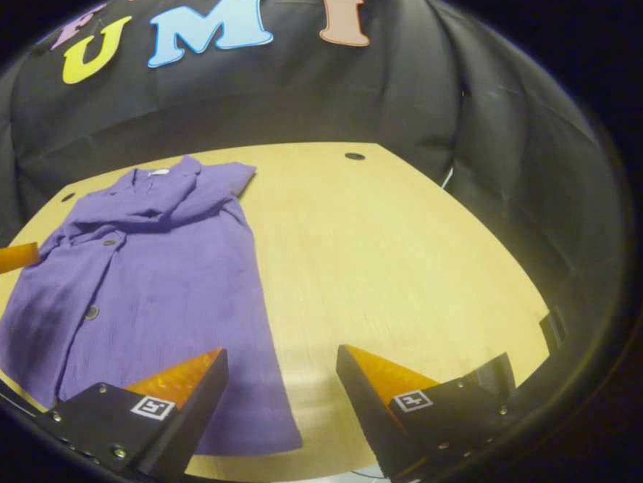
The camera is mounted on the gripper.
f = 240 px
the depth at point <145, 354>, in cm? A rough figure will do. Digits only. 13
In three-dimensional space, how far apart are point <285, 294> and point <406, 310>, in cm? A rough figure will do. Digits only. 12
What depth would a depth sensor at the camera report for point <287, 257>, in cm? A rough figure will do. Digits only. 26
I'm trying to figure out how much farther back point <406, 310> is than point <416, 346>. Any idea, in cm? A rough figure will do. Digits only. 3
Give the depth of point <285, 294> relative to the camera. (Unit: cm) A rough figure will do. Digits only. 22
